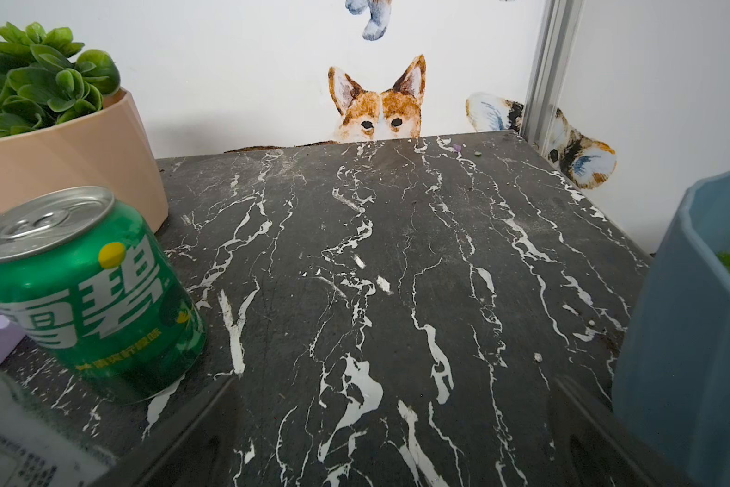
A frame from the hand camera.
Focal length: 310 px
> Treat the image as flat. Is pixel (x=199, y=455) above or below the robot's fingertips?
Below
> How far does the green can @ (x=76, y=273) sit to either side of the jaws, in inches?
Left by 5.7in
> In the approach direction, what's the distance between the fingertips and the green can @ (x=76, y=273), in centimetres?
Approximately 5.0cm
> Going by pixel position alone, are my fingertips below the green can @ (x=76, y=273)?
Yes
